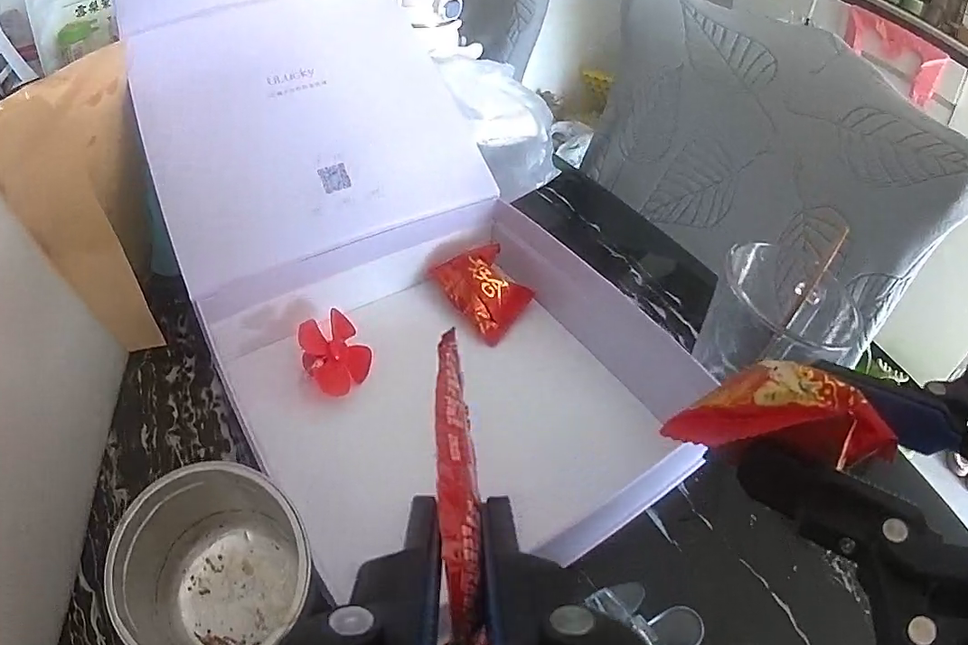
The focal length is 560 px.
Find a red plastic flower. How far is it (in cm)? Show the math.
Location: (335, 361)
Edge pixels: (308, 320), (355, 384)
Size in the image = sqrt((355 - 308)**2 + (384 - 320)**2) = 79 px
Actual size ~ 4.8 cm
Distance = focal length * actual size / size in the image = 560 * 4.8 / 79 = 34.0 cm
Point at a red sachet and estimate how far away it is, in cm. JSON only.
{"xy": [797, 406], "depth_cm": 12.1}
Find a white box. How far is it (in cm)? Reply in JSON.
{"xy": [276, 63], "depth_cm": 33.8}
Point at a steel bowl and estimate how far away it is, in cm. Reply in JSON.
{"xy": [210, 569], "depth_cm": 24.9}
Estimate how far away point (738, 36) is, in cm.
48.7
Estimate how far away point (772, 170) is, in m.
0.488
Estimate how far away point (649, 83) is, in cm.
55.5
